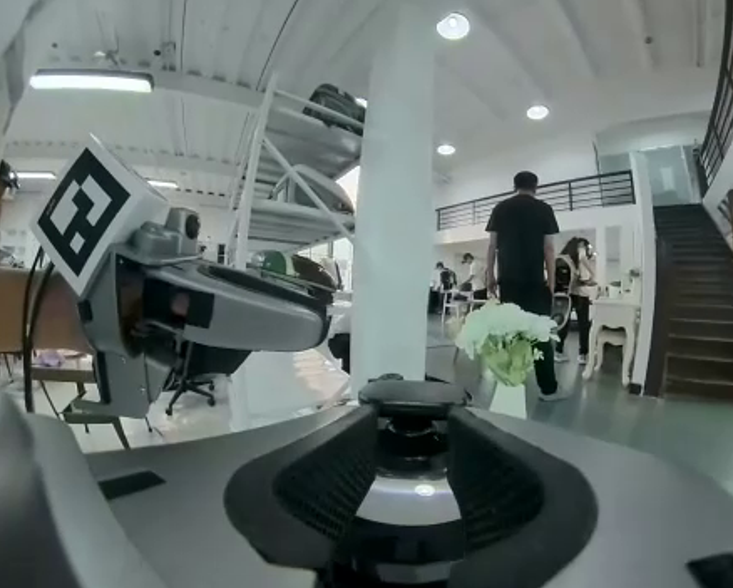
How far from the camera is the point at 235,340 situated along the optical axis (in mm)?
128

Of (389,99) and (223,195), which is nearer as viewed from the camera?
(389,99)

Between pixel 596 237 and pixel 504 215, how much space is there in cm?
485.7

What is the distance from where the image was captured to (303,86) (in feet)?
6.471

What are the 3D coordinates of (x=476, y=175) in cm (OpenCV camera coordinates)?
(322.2, -362.7, 671.8)

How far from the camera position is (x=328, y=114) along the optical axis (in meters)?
1.030

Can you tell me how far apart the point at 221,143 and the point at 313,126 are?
9.849ft

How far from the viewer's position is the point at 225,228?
5.355 m

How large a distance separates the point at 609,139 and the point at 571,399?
6.764m

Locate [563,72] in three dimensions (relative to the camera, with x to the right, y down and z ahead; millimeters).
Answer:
(3978, -4797, 3274)

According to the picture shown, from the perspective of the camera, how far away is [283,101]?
984 mm

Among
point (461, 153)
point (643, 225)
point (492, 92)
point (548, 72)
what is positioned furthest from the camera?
point (461, 153)

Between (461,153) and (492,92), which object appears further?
(461,153)

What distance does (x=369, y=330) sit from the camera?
3.225ft

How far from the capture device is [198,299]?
12.2cm

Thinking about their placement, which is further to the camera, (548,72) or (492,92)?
(492,92)

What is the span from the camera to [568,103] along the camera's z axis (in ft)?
12.999

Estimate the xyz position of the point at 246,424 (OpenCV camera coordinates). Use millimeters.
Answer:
(-485, 511, 929)

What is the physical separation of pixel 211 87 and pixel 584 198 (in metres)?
7.158

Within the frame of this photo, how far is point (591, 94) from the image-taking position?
342.2 cm

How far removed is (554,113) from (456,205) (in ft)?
12.424

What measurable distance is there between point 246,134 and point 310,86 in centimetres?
137.8

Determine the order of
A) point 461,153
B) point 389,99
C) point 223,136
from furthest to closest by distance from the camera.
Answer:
1. point 461,153
2. point 223,136
3. point 389,99
